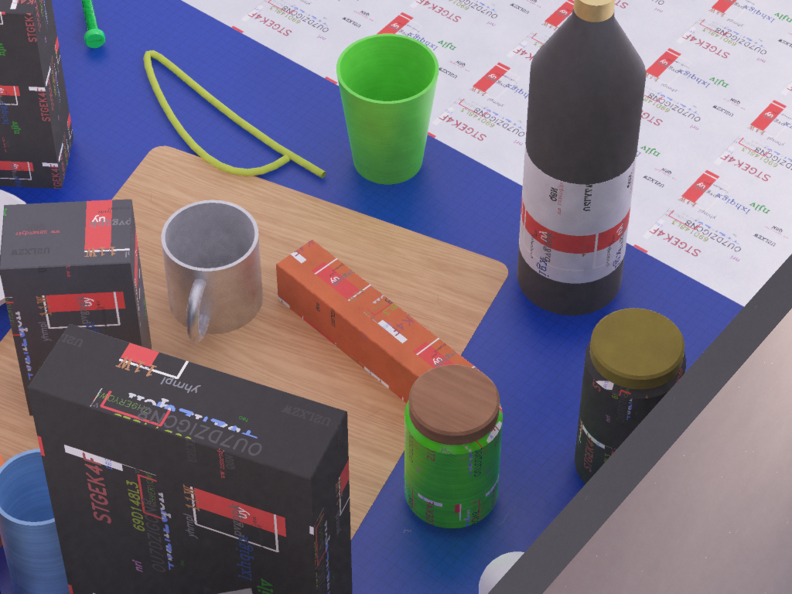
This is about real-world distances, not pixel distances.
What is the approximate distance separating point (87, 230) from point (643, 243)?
1.502 m

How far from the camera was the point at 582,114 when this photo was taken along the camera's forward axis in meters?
1.586

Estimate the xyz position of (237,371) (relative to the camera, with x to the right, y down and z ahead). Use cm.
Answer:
(-12.8, 6.0, 171.7)

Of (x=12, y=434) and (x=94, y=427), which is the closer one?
(x=94, y=427)

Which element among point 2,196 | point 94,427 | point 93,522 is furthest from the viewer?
point 2,196

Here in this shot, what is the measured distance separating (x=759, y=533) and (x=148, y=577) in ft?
1.425

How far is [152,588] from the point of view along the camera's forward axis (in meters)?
1.476

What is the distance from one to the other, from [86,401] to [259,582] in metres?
0.178

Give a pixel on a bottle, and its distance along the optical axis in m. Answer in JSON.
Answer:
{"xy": [579, 162], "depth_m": 1.623}

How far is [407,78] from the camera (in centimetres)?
184.6

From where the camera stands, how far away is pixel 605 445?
158.3 cm

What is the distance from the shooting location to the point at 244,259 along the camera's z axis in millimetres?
1694

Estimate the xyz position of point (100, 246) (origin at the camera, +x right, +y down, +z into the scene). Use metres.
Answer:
(-0.218, -0.037, 1.570)

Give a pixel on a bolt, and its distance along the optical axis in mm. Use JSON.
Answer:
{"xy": [93, 31], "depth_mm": 1961}

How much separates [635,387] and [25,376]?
0.475 meters

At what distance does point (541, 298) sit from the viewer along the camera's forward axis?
1754 millimetres

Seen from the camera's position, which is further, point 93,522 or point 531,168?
point 531,168

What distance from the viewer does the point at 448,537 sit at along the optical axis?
1.611 m

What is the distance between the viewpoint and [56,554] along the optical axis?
151.6 cm
